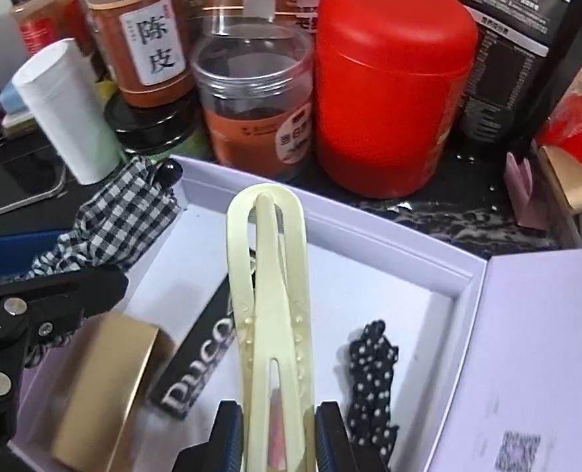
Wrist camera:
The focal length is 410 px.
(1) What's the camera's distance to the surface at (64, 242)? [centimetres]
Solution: 13.1 cm
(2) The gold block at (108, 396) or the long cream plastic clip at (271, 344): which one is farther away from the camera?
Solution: the gold block
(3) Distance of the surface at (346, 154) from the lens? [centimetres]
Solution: 28.9 cm
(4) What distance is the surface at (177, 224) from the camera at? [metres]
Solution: 0.308 m
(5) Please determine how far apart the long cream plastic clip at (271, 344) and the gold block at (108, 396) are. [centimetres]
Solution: 15.2 cm
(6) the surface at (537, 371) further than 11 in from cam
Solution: no
